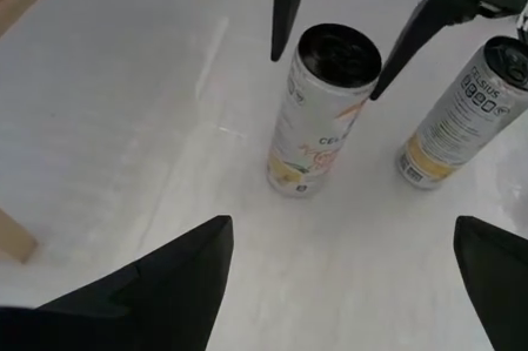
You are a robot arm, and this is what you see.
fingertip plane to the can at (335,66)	14.5 cm.
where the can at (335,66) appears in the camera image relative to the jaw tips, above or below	Above.
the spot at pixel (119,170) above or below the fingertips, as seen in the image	Above.
